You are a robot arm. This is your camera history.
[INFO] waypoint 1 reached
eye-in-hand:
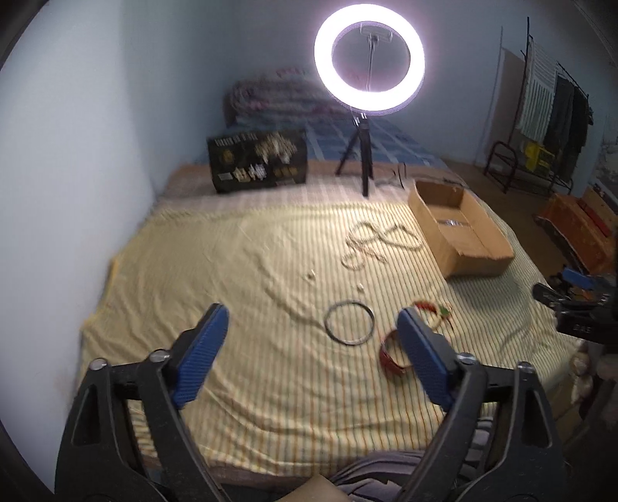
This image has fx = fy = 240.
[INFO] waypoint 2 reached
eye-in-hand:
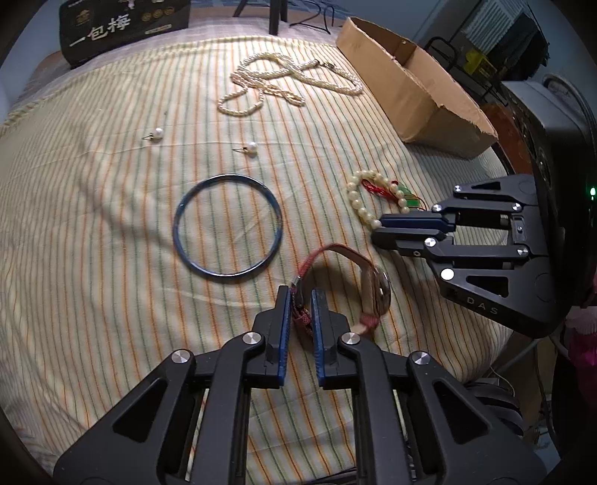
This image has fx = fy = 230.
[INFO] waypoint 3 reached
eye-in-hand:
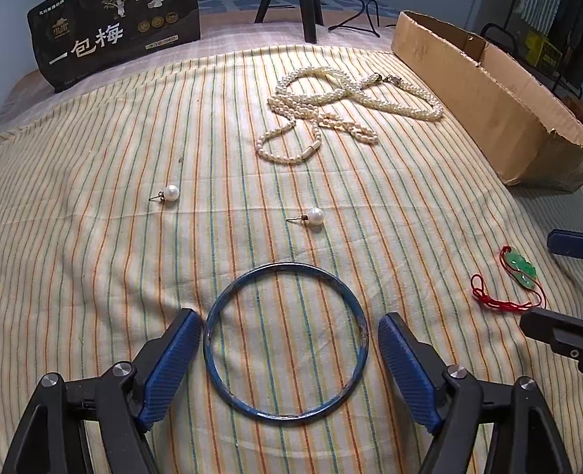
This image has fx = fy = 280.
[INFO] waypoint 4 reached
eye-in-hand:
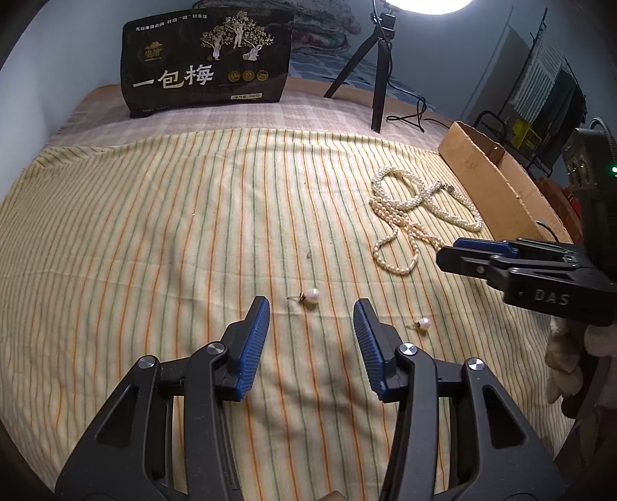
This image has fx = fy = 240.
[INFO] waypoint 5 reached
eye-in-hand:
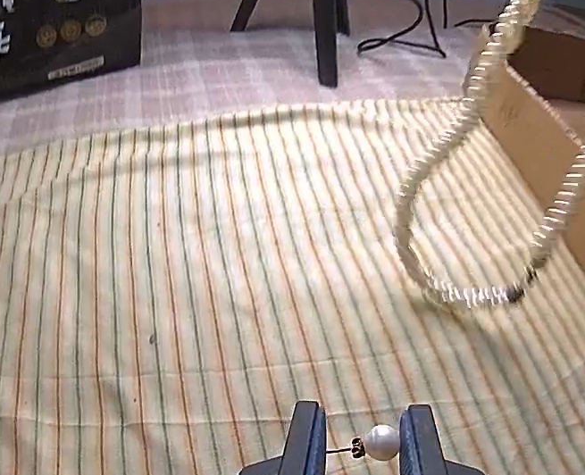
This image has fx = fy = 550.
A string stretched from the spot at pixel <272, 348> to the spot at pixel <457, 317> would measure 9 cm.
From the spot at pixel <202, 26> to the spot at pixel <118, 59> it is 11 cm.
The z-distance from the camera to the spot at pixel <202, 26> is 49 cm.
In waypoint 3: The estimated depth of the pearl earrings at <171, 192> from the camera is 14 cm.
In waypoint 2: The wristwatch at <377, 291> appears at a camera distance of 13 cm.
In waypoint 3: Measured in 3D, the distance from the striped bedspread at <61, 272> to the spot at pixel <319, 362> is 14 cm.
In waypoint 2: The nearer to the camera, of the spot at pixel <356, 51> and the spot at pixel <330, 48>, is the spot at pixel <356, 51>.
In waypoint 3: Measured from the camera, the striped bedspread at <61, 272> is 11 cm away.
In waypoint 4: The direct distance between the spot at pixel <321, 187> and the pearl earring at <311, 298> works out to 10 cm.
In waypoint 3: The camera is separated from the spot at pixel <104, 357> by 10 cm.
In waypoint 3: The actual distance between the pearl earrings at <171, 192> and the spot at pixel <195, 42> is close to 29 cm.
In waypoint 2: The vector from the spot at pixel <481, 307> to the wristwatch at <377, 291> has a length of 7 cm.
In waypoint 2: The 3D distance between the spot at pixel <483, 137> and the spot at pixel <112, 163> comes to 38 cm.
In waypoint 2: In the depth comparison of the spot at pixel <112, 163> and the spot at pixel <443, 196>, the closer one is the spot at pixel <112, 163>.
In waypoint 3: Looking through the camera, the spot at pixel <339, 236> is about 14 cm away.
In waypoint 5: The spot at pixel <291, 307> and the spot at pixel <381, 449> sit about 14 cm from each other.
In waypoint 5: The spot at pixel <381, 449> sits 12 cm from the camera.
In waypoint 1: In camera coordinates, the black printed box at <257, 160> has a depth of 53 cm.
